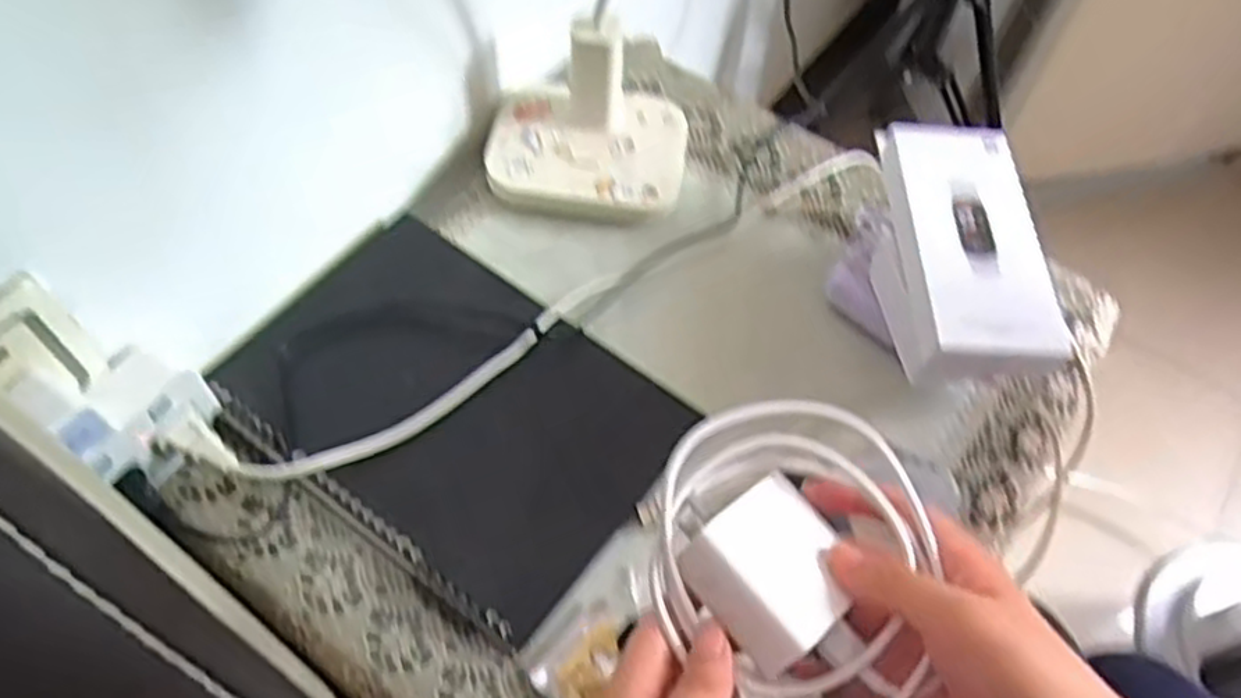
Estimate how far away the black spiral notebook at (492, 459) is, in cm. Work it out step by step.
Edges: (310, 287), (612, 535)
True span ~ 23.8 cm
Apparent span = sqrt((612 - 310)**2 + (535 - 287)**2) = 391 px
Focal length ~ 930 px
Distance = focal length * true span / apparent span = 930 * 23.8 / 391 = 56.6 cm
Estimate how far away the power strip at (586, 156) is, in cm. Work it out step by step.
Edges: (486, 142), (686, 163)
True span ~ 14.6 cm
Apparent span = sqrt((686 - 486)**2 + (163 - 142)**2) = 201 px
Distance = focal length * true span / apparent span = 930 * 14.6 / 201 = 67.6 cm
